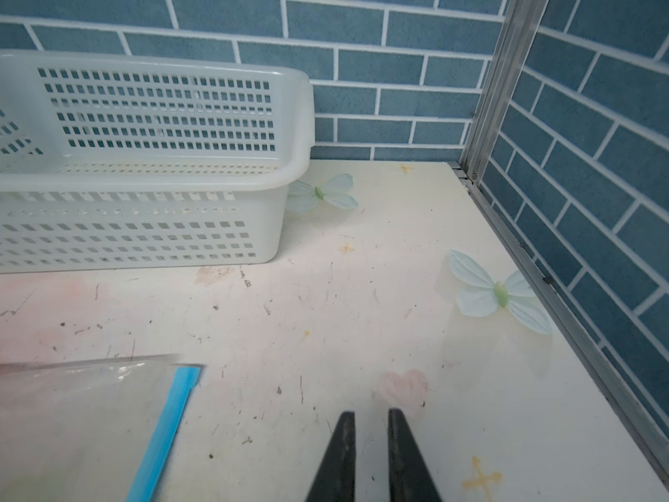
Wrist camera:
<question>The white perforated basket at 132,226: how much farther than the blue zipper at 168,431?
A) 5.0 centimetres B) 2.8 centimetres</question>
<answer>A</answer>
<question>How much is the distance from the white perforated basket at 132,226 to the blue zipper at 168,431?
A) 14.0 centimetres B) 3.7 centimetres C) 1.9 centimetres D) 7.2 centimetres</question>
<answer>A</answer>
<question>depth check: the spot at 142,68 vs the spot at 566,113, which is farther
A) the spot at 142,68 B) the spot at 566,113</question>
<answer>A</answer>
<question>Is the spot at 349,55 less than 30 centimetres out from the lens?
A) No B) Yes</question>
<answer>A</answer>
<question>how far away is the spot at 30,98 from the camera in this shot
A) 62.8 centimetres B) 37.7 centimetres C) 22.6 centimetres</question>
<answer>B</answer>
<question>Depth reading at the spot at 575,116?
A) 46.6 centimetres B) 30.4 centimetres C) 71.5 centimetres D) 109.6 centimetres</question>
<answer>B</answer>
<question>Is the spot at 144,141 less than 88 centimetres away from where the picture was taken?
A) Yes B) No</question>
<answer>A</answer>
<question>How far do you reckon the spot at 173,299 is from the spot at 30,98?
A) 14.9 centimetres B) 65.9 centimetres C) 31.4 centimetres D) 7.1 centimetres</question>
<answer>C</answer>
